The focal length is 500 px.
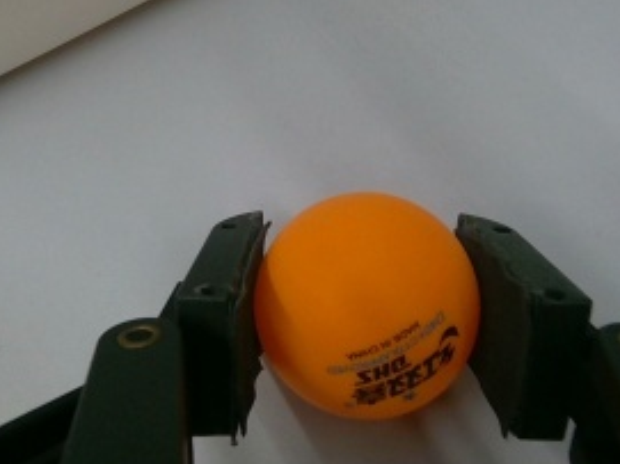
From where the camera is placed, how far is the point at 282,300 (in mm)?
68

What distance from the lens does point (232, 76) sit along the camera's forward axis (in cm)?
14.0

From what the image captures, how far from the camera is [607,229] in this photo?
0.115m

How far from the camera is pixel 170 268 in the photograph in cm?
11.8

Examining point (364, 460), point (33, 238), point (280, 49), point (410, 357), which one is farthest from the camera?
point (280, 49)

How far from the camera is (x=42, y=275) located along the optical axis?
0.119 meters

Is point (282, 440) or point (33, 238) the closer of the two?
point (282, 440)

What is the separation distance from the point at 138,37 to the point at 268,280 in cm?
11.0

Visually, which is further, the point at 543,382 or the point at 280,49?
the point at 280,49

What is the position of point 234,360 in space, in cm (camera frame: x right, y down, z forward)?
(-1.0, 1.7, 6.8)

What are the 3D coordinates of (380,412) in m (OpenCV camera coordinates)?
(0.009, 0.024, 0.067)

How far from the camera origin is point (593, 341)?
6.6cm

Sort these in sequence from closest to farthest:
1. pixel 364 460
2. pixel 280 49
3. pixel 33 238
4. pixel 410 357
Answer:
pixel 410 357
pixel 364 460
pixel 33 238
pixel 280 49

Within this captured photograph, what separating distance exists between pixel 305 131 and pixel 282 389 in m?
0.066

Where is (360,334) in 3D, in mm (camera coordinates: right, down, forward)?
(6, 13, 61)

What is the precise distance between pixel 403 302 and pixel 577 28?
0.123m

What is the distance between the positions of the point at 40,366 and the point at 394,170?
0.094 metres

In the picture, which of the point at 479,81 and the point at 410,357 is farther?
the point at 479,81

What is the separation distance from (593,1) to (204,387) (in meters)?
0.154

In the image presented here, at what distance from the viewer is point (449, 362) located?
0.066 meters

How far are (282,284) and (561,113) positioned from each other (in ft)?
0.328

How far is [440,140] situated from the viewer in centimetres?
12.8

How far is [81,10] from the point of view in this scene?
0.134m
